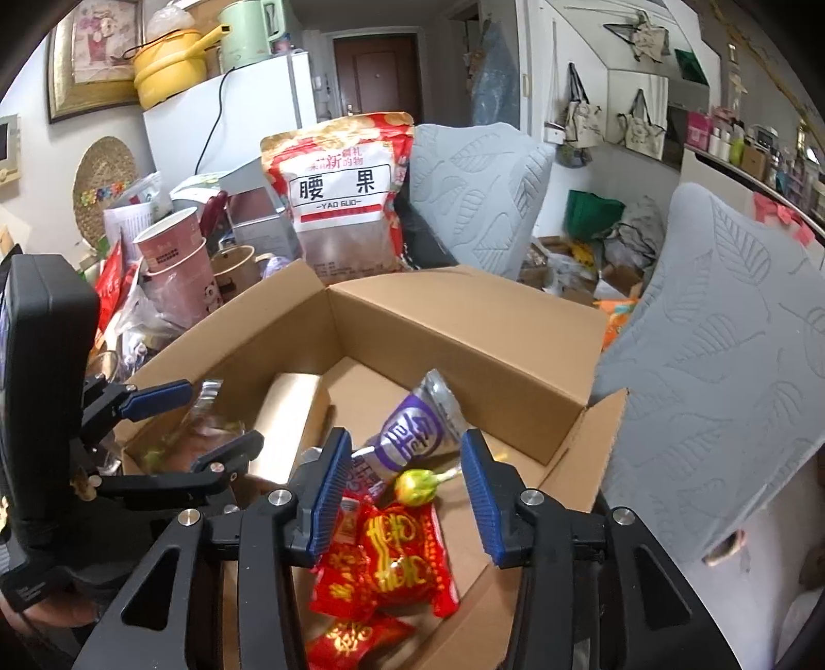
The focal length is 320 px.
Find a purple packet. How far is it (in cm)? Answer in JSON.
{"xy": [407, 438], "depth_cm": 20.1}
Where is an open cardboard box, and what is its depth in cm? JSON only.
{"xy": [464, 330], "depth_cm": 22.6}
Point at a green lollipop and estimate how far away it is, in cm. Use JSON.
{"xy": [415, 484], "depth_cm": 19.2}
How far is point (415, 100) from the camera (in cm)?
271.8
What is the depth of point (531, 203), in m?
0.378
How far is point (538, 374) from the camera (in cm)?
18.6
